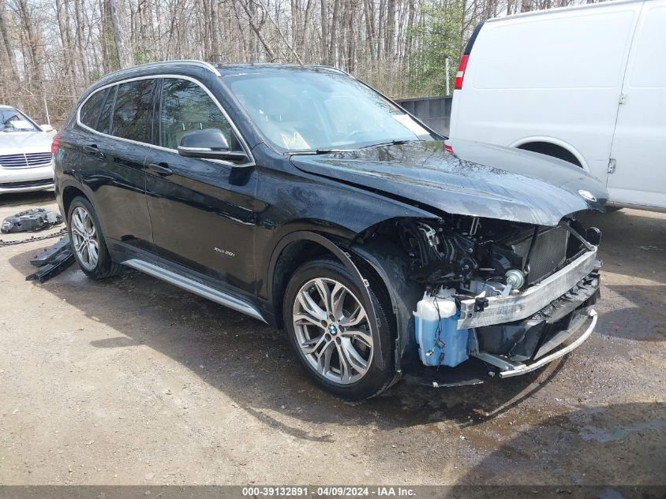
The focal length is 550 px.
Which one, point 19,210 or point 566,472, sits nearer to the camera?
point 566,472

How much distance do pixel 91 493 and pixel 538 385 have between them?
8.35ft

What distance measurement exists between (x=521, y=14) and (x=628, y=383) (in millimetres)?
4362

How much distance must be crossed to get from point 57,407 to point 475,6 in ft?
67.1

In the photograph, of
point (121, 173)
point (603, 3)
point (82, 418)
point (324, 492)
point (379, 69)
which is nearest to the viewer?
point (324, 492)

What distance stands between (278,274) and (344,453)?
1.13 meters

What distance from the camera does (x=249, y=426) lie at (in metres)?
3.08

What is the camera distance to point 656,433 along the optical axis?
113 inches

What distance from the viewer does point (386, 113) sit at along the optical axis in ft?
14.3

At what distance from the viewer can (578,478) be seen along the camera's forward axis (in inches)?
101

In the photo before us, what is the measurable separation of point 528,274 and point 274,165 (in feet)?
5.22

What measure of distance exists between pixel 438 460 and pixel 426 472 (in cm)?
11

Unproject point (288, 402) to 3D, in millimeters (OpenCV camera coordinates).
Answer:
(-267, 918, 3281)

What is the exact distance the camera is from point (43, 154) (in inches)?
386

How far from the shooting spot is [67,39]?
27694 millimetres

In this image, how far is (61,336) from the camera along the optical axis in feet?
14.2

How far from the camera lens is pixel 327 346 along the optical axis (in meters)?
3.24

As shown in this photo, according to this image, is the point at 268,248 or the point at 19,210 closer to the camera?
the point at 268,248

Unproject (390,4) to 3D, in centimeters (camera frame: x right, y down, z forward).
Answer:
(223, -942, 2102)

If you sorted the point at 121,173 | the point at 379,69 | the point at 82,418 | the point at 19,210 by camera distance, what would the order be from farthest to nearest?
the point at 379,69 > the point at 19,210 > the point at 121,173 > the point at 82,418

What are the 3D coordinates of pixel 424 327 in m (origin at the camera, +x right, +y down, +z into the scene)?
(0.45, 0.39, 2.71)

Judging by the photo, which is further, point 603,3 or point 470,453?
point 603,3

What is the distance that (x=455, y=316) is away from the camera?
8.86ft
